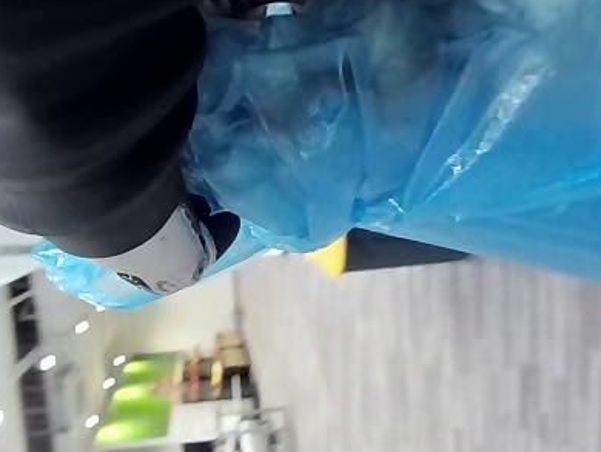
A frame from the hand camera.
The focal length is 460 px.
By how much does the camera's distance to point (221, 227) exceed its distance to point (171, 3)? I need it in inches. Just the number.

3.6

Checking: how far is point (42, 11) from my camera right now? I need it in inches. Just the number.

3.9

In this picture, how far from the camera is point (480, 392)? I need it in inches. Just the number.

56.0

Work out whether point (57, 33) or point (552, 300) is the more distant one.

point (552, 300)

Give the 3D distance separating point (26, 70) and point (57, 33). I need it in inches. Just the number.

0.5

From this vantage point, how far off is point (26, 70)? I need it in inches. Just the number.

4.3

